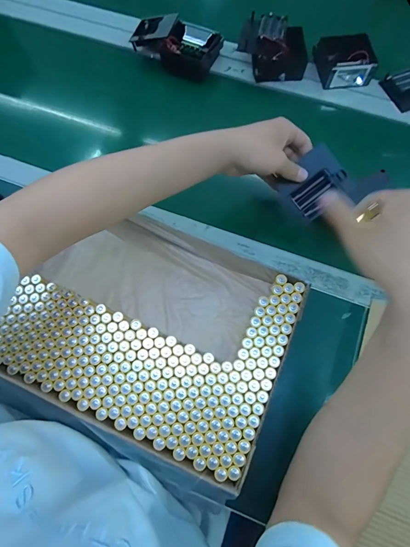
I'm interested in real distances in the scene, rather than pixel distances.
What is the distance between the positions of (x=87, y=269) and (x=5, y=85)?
2.101 ft

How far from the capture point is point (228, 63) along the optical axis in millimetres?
582

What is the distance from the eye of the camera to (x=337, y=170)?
40.5 centimetres

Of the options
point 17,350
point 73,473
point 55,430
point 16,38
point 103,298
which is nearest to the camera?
point 73,473

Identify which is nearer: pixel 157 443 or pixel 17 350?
pixel 157 443

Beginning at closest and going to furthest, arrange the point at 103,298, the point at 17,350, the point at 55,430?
the point at 55,430 → the point at 17,350 → the point at 103,298

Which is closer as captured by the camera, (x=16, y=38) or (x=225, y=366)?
(x=225, y=366)

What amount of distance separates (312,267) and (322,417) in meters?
0.213

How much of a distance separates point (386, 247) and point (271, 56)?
0.463 meters

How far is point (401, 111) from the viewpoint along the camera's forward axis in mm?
536

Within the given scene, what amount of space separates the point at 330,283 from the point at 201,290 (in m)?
0.187

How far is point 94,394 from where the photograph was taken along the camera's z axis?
353 mm

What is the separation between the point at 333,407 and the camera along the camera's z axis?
0.304m

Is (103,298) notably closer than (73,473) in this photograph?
No

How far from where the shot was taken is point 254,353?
0.361 m

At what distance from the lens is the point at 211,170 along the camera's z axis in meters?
0.379

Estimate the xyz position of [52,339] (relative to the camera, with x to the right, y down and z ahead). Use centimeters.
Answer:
(-18.9, 8.1, 37.4)

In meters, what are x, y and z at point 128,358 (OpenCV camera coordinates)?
(-0.092, 0.103, 0.364)

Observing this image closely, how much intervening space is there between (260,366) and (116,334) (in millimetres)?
180

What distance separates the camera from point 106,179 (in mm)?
329

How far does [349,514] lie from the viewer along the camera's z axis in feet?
0.880

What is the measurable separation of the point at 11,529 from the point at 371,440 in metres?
0.287

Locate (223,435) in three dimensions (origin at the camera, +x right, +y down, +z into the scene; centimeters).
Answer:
(2.1, 18.0, 33.6)
